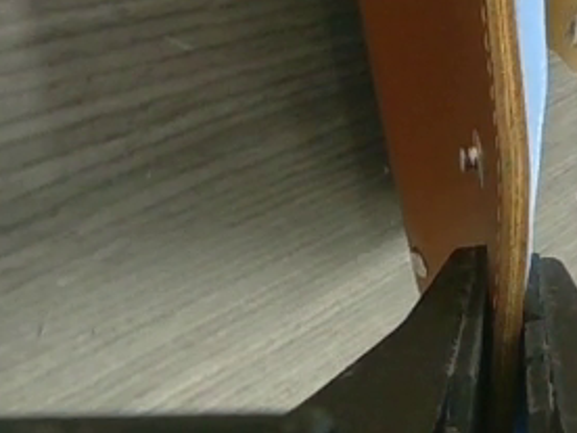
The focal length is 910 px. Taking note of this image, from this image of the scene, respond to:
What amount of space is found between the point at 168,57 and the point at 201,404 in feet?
0.232

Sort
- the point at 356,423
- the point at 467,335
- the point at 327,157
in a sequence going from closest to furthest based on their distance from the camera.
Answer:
1. the point at 356,423
2. the point at 467,335
3. the point at 327,157

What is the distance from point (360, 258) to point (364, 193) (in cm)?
1.6

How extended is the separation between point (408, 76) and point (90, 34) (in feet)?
0.177

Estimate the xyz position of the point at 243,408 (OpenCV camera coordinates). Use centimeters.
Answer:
(-0.8, 4.1, 20.3)

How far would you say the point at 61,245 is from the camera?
0.549ft

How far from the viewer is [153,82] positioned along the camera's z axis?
173 millimetres

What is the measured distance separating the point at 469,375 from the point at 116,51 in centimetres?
9.8

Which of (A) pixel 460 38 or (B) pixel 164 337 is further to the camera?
(B) pixel 164 337

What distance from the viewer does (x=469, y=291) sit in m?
0.118

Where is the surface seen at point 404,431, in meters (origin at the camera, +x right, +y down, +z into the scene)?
(0.010, 0.018, 0.076)

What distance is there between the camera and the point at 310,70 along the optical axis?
198 millimetres

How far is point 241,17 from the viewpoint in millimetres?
183

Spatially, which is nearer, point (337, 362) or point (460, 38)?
point (460, 38)

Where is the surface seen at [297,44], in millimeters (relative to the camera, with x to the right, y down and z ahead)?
(2, -36, 194)

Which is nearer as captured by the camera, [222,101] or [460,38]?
[460,38]

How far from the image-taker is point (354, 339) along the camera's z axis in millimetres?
224

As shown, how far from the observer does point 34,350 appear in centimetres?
16.8

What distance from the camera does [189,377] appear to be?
192mm

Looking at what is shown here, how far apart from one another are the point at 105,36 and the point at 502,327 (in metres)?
0.090

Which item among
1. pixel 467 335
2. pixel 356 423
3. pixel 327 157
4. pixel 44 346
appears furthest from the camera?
pixel 327 157

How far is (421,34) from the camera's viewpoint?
0.141 meters
